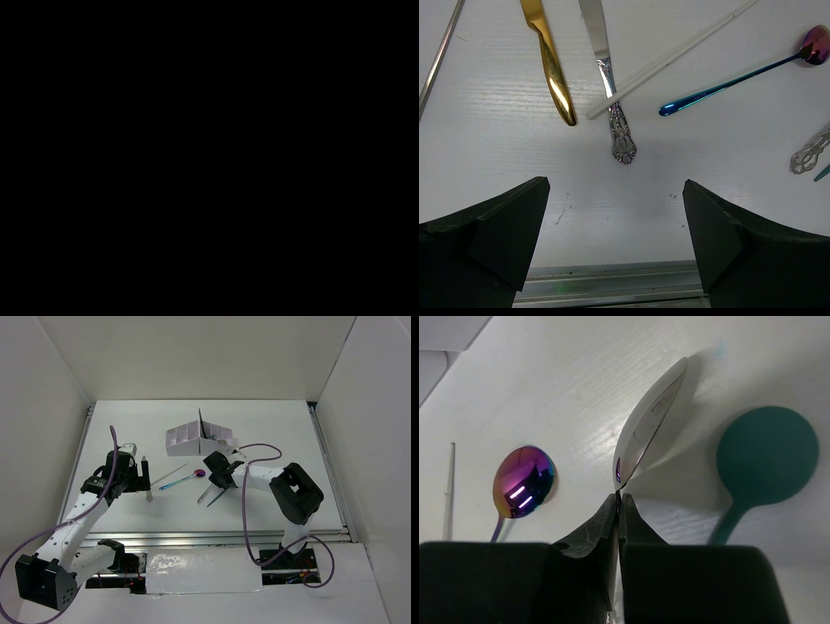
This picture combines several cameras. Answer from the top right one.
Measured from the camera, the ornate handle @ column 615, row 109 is 10.3 in away.
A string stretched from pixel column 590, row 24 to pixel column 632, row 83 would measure 2.7 in.
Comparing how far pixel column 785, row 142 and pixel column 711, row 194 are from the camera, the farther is pixel column 785, row 142.
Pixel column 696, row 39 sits 10.2 in from the camera.
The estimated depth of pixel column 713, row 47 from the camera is 10.4 in.
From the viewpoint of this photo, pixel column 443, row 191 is 10.3 in away.
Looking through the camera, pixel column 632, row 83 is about 10.1 in away.
